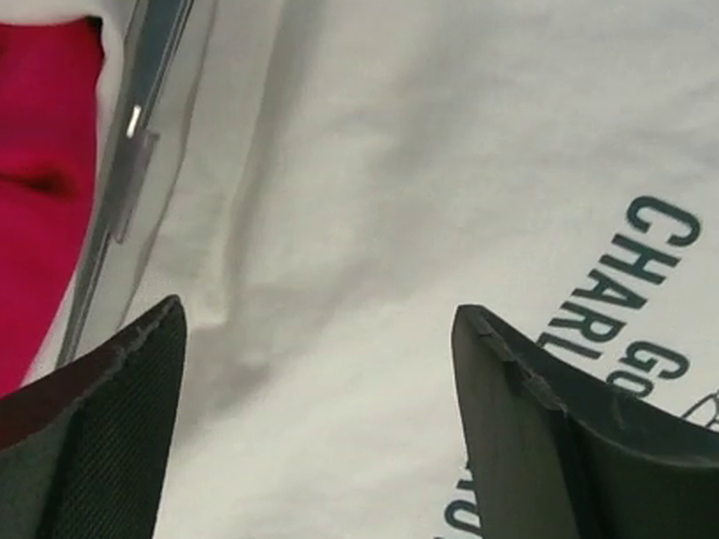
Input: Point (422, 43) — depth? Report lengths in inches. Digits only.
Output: 10.9
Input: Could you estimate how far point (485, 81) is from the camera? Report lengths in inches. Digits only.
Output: 11.1
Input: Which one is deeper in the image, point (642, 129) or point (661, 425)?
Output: point (642, 129)
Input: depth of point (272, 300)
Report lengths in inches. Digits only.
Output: 12.1
